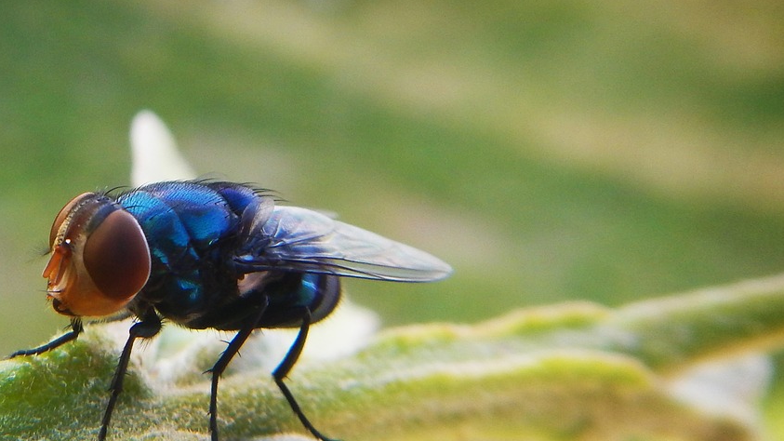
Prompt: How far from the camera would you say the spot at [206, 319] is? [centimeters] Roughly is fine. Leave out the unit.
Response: 3

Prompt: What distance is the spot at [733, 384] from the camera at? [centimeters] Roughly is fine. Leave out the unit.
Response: 4

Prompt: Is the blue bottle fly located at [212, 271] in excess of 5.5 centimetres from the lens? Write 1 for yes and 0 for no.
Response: 0

